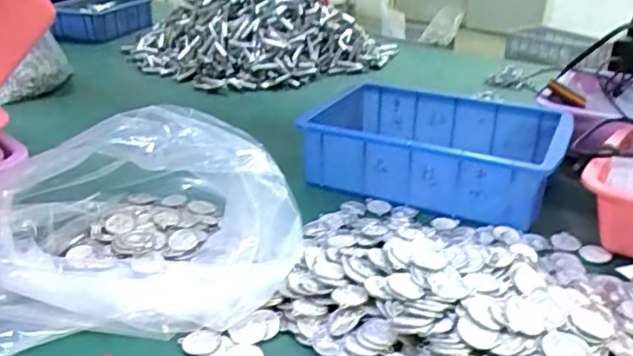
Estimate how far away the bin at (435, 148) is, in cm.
72.3
